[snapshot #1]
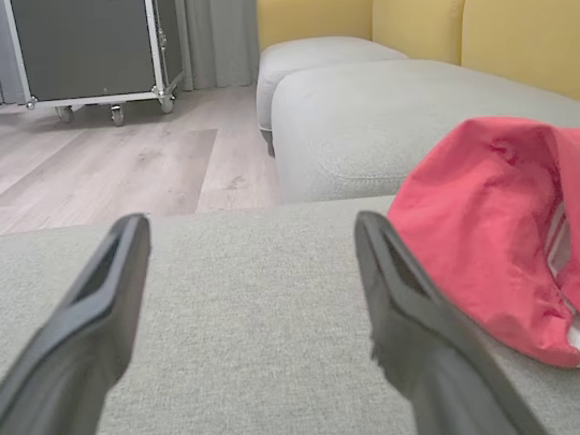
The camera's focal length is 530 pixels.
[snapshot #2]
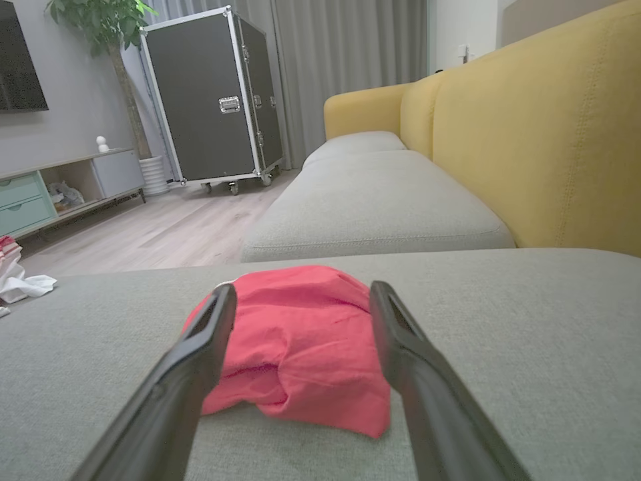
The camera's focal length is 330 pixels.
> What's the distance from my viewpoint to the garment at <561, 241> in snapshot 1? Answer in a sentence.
The camera sees the garment at <561, 241> in snapshot 1 at a depth of 31.9 cm.
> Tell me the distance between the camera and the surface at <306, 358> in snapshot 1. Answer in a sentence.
The range from the camera to the surface at <306, 358> in snapshot 1 is 29.7 cm.
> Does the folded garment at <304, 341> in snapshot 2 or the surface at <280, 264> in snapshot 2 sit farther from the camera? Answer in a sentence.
Of the folded garment at <304, 341> in snapshot 2 and the surface at <280, 264> in snapshot 2, the one farther from the camera is the surface at <280, 264> in snapshot 2.
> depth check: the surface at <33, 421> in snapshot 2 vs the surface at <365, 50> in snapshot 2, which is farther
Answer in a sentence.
Between the surface at <33, 421> in snapshot 2 and the surface at <365, 50> in snapshot 2, the one lying at greater depth is the surface at <365, 50> in snapshot 2.
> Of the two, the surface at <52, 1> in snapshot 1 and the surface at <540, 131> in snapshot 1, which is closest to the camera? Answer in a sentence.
When the surface at <52, 1> in snapshot 1 and the surface at <540, 131> in snapshot 1 are compared by distance to the camera, the closer is the surface at <540, 131> in snapshot 1.
